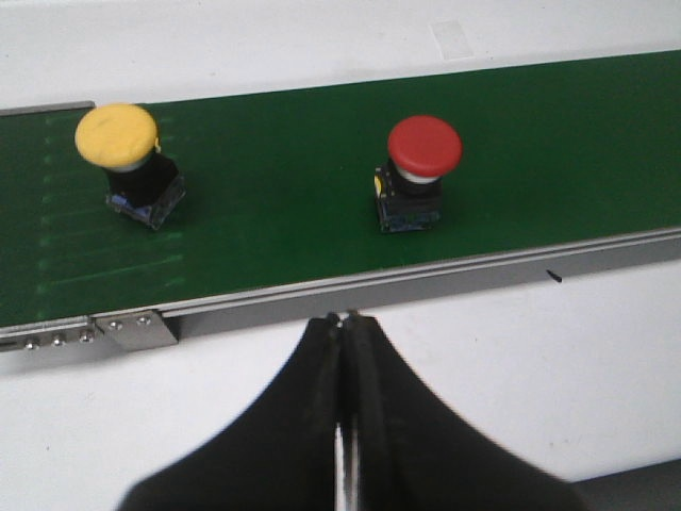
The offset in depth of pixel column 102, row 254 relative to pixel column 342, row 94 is -6.5 cm.
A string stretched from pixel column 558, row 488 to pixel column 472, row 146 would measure 32.2 cm.
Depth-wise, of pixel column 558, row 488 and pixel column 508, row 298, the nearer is pixel column 558, row 488.
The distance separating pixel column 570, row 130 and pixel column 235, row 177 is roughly 23.7 cm.
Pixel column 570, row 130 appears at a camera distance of 37.3 cm.
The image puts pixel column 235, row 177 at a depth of 33.9 cm.
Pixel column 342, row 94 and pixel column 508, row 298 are 19.4 cm apart.
